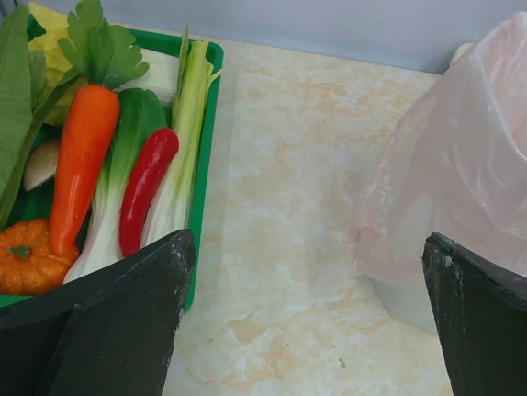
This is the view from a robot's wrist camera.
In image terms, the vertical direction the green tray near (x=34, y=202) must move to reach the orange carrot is up.
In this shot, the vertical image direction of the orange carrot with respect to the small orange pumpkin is up.
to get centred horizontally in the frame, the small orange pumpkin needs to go right.
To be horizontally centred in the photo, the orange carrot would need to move right.
